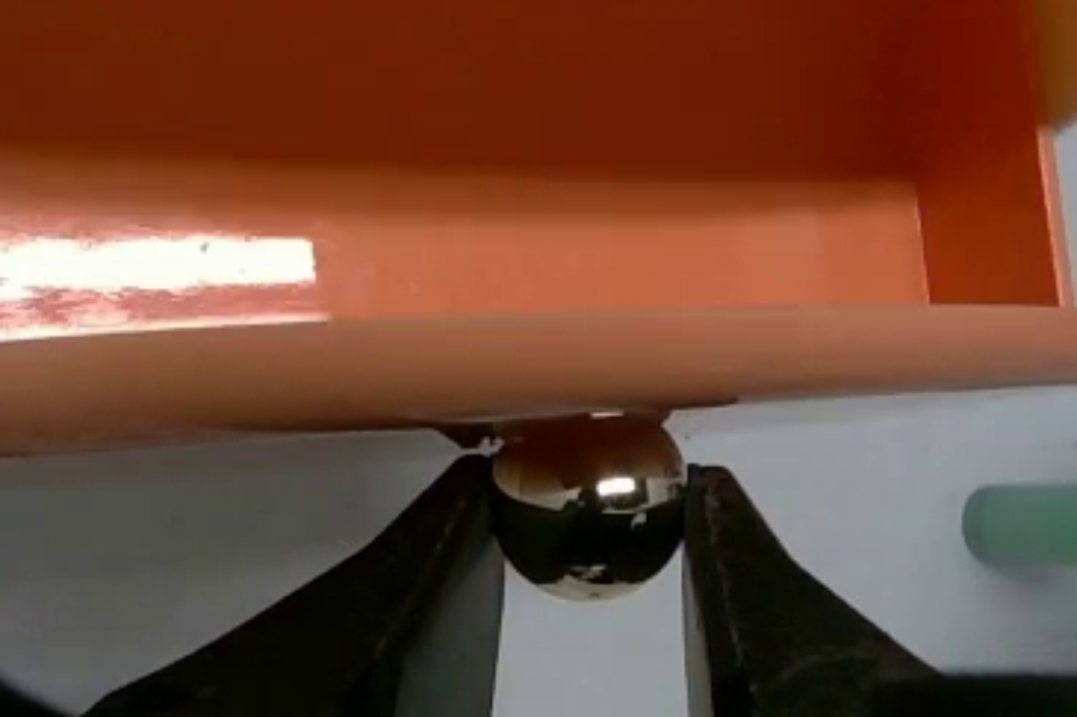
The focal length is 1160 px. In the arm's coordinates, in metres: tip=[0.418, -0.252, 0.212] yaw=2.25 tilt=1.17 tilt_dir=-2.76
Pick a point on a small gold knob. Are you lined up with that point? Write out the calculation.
Small gold knob: at (588, 500)
Going straight down, the gripper lands at: (594, 489)
Gap right in the picture ≈ -0.011 m
Gap up in the picture ≈ -0.003 m
Picture right, in the arm's axes = (cos(yaw), sin(yaw)) = (cos(2.25), sin(2.25)) = (-0.628, 0.778)
Picture up, in the arm's axes = (-sin(yaw), cos(yaw)) = (-0.778, -0.628)
Move = gap right * picture right + gap up * picture up = -0.011 * (-0.628, 0.778) + (-0.003) * (-0.778, -0.628) = (0.009, -0.007) m
New position = tip + move = (0.418, -0.252) + (0.009, -0.007) = (0.427, -0.259) m
Distance to move = sqrt(0.009^2 + (-0.007)^2) = 0.011 m
Lined up (within 0.02 m)? 0.011 < 0.02, so yes
